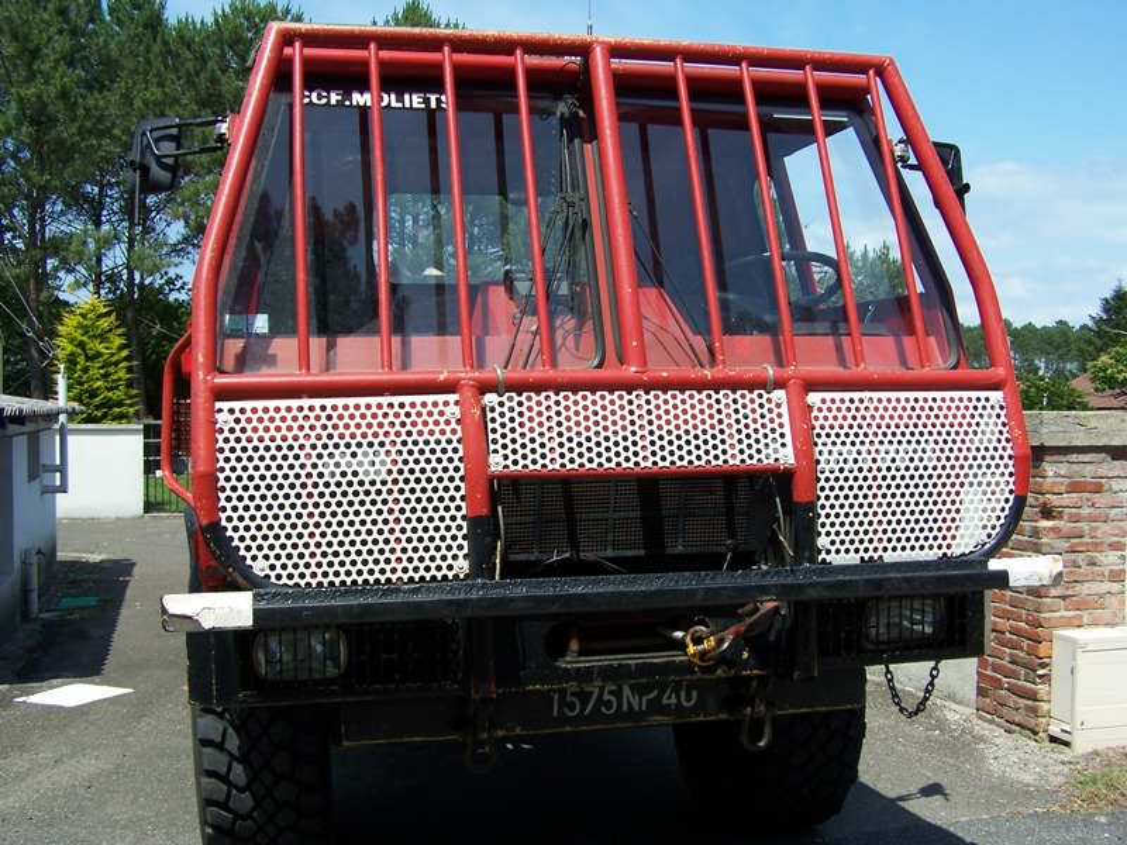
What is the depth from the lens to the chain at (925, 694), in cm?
353.4
